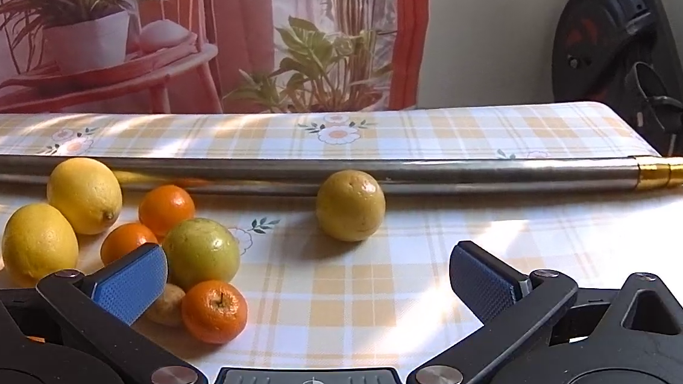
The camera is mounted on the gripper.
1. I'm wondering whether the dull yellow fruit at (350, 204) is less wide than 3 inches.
Yes
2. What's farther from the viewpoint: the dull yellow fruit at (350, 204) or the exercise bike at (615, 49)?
exercise bike
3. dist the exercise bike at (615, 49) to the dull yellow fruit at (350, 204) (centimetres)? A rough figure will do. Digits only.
94
